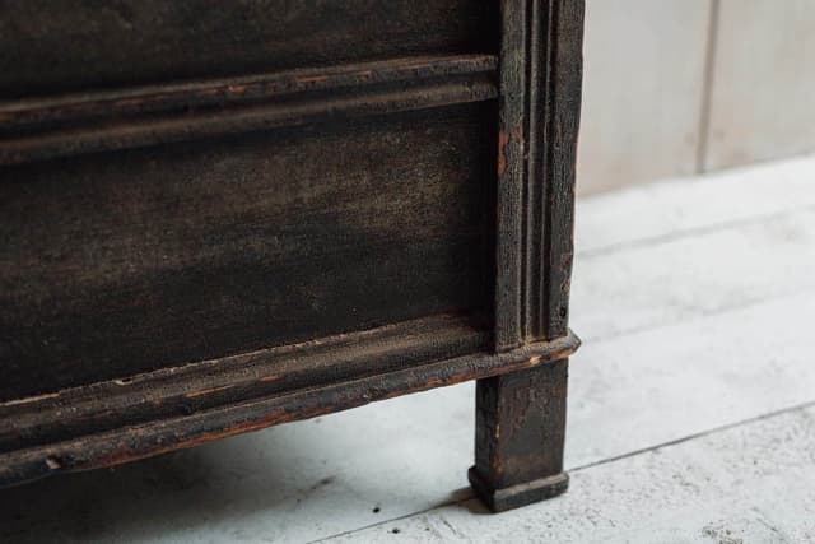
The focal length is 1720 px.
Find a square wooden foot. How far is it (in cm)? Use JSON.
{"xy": [521, 436], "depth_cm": 138.2}
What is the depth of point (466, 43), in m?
1.248
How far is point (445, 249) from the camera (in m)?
1.313
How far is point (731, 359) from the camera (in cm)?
162.7
